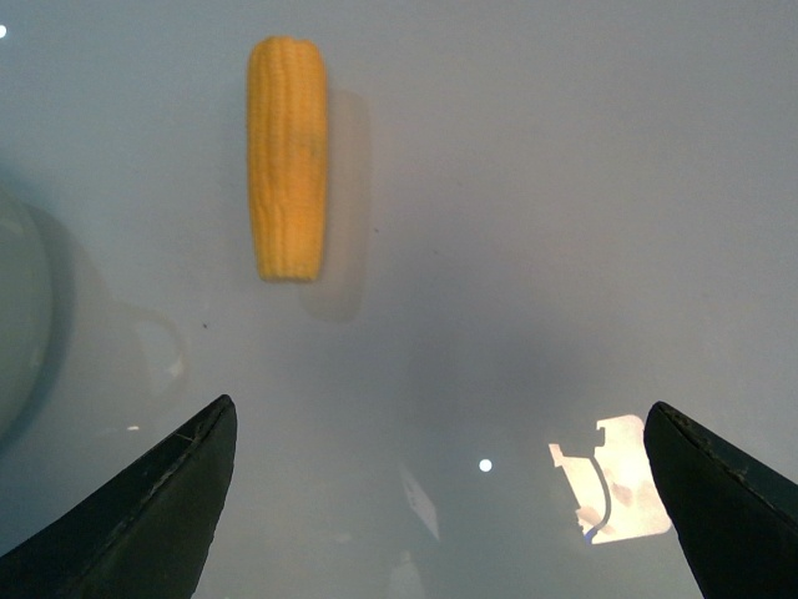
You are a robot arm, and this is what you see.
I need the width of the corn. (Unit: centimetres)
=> 4.7cm
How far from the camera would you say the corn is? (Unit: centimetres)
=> 29.9cm
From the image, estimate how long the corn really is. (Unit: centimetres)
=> 15.3cm
